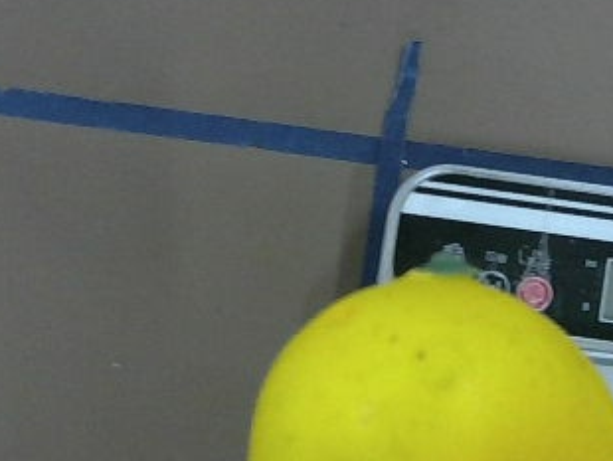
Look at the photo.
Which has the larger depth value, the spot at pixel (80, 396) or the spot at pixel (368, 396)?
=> Of the spot at pixel (80, 396) and the spot at pixel (368, 396), the one sitting further away is the spot at pixel (80, 396).
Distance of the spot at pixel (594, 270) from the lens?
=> The distance between the lens and the spot at pixel (594, 270) is 30.1 cm.
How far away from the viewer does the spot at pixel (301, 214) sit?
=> The range from the camera to the spot at pixel (301, 214) is 32.0 cm.
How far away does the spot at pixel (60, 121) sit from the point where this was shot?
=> From where the picture was taken, the spot at pixel (60, 121) is about 31.9 cm away.
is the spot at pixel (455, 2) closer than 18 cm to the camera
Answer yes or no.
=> No
